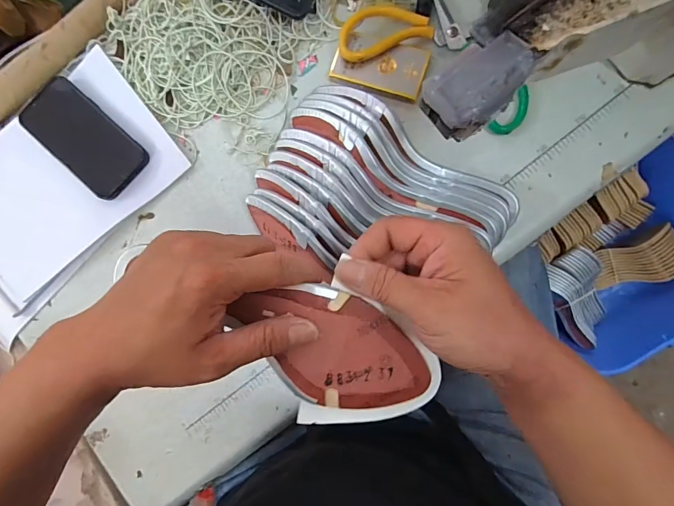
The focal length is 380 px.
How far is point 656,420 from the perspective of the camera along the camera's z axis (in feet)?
3.449

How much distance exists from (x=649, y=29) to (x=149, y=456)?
2.158 feet

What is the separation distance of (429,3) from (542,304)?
0.389 meters

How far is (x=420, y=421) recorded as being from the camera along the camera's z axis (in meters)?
0.440

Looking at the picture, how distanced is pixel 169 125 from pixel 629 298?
117.8cm

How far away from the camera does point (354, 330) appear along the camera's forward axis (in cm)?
26.4

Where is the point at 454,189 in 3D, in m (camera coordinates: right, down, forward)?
(0.117, -0.064, 0.381)

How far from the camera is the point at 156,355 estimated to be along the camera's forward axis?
8.45 inches

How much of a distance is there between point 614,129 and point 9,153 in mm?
675

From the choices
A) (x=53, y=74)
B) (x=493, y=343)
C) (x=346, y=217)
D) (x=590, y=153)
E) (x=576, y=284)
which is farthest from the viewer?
(x=576, y=284)

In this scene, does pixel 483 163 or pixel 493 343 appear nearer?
pixel 493 343

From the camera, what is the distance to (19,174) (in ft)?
1.415

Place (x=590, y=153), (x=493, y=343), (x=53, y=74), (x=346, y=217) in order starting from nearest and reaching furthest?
(x=493, y=343) < (x=346, y=217) < (x=590, y=153) < (x=53, y=74)

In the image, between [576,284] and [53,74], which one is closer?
[53,74]

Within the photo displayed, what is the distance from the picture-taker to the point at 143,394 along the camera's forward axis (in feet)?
1.403

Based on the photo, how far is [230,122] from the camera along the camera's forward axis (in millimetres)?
429

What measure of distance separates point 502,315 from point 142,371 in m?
0.211

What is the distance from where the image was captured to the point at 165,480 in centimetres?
42.6

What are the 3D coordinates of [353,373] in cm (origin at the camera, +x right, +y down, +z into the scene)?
(1.2, 8.5, 26.9)

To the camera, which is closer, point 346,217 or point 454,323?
point 454,323

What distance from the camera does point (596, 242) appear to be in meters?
0.976

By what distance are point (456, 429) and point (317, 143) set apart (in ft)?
1.148

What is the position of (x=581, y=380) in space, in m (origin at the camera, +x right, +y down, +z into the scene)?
(0.144, 0.075, 0.226)
